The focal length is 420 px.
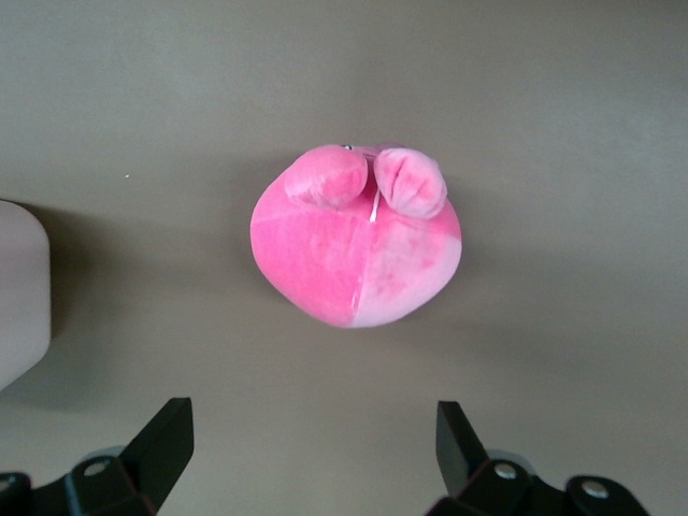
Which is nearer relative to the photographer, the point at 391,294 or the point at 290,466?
the point at 391,294

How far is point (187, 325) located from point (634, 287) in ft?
1.633

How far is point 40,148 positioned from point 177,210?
154 mm

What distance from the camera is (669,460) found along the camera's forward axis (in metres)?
0.499

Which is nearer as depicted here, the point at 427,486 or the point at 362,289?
the point at 362,289

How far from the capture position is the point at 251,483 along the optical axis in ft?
1.736

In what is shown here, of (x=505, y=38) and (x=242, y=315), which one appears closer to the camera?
(x=505, y=38)

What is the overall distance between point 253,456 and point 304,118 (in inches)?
16.06

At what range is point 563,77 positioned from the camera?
39.6cm

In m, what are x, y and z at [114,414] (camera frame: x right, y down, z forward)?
(-0.288, 0.192, 0.511)

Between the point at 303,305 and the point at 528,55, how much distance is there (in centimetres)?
31.6

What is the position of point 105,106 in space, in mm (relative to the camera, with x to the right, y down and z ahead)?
(-244, -155, 417)

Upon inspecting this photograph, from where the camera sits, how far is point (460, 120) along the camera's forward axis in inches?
16.12

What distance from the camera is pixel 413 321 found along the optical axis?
0.465 metres

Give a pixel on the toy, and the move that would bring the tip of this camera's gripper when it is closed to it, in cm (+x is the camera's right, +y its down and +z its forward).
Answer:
[357,240], offset (1.9, -7.4, 14.3)

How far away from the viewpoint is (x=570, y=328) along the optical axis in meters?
0.461

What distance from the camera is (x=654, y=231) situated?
0.431 m

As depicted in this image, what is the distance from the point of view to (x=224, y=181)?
0.433 meters
